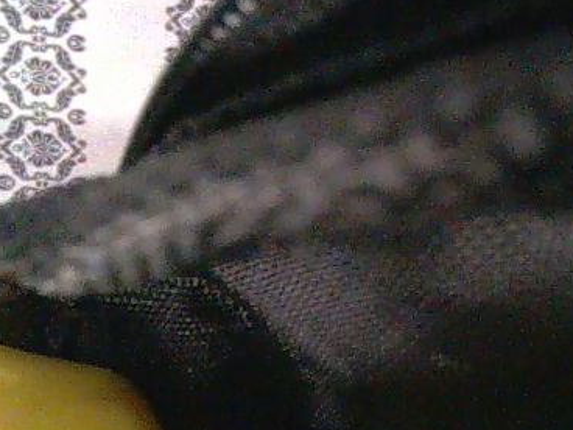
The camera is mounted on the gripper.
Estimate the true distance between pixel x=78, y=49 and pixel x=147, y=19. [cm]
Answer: approximately 6 cm
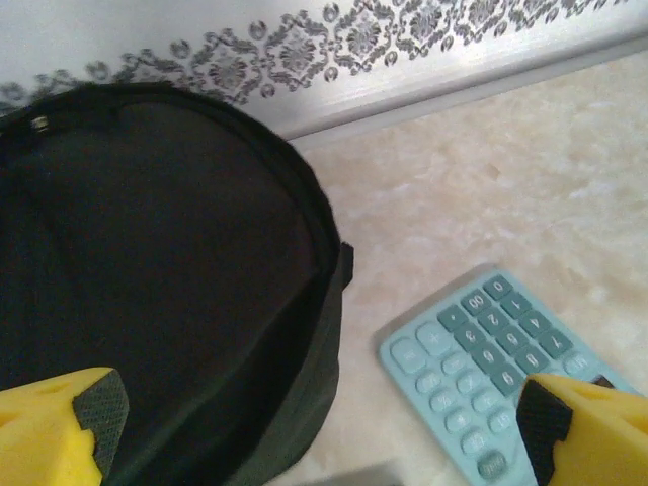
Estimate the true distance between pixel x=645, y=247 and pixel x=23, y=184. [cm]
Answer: approximately 47 cm
